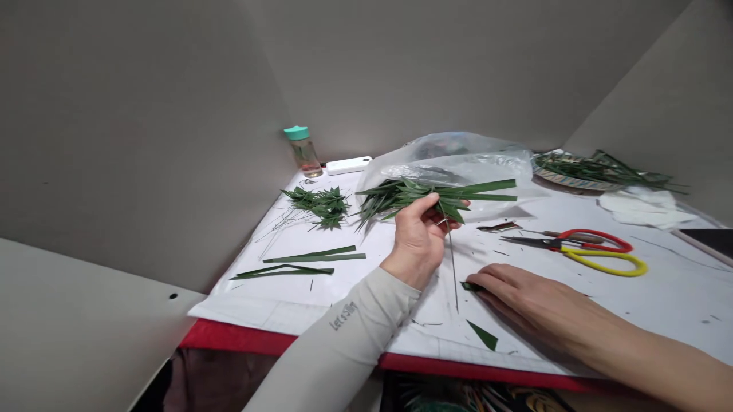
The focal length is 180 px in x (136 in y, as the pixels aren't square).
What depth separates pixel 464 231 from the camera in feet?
1.069

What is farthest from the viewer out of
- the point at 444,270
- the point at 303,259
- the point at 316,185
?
the point at 316,185

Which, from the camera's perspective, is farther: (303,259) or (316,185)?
(316,185)

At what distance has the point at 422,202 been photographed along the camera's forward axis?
0.211 m

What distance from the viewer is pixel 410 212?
201 mm

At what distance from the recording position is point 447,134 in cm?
43.3

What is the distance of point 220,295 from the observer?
262 millimetres

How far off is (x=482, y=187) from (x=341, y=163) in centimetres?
43.4

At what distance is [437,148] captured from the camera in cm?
39.8

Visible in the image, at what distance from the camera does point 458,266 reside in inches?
10.73

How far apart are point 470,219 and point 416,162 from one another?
0.574ft

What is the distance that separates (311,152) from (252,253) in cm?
38.5

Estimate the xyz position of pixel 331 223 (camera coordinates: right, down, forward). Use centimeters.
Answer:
(-5.2, 4.7, 35.9)

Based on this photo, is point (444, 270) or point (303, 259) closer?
point (444, 270)

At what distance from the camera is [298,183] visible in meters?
0.539

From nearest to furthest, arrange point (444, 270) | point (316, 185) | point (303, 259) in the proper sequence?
point (444, 270)
point (303, 259)
point (316, 185)

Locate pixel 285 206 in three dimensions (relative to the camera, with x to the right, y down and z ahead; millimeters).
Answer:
(-171, 1, 426)

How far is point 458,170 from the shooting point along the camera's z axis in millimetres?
319

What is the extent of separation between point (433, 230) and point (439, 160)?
0.699 ft

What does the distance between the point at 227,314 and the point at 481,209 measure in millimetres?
434

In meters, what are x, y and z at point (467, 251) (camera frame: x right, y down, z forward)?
(0.177, 0.099, 0.292)

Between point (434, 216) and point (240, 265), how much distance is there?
331 millimetres
